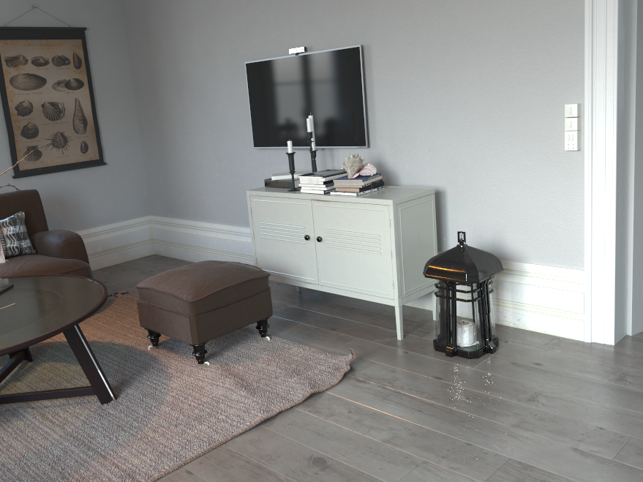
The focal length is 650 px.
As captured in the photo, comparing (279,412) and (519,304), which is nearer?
(279,412)

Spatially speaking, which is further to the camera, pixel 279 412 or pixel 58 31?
pixel 58 31

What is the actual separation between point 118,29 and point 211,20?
122 cm

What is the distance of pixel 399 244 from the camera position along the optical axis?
3365mm

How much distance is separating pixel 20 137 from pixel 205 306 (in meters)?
2.73

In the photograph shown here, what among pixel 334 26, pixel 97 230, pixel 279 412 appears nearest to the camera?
pixel 279 412

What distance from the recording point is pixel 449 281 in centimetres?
312

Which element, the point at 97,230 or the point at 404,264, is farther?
the point at 97,230

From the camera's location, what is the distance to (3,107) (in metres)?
4.84

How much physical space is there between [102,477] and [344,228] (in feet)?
5.82

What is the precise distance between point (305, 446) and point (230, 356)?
99cm

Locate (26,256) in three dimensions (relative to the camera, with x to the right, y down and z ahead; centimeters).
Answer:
(-194, 10, 422)

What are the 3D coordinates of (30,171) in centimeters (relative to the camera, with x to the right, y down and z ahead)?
(-230, -55, 504)

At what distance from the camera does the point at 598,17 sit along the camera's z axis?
2.90 meters

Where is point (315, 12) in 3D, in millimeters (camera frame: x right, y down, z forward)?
(-37, -1434, 4038)

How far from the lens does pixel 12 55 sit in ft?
15.9

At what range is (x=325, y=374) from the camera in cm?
308

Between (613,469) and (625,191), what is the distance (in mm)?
1424

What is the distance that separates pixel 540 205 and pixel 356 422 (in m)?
1.48

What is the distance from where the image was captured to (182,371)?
3.26 metres

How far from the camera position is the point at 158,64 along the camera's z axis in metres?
5.32

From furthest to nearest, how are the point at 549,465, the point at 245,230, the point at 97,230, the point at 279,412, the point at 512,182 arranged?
the point at 97,230, the point at 245,230, the point at 512,182, the point at 279,412, the point at 549,465

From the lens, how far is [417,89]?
12.0ft
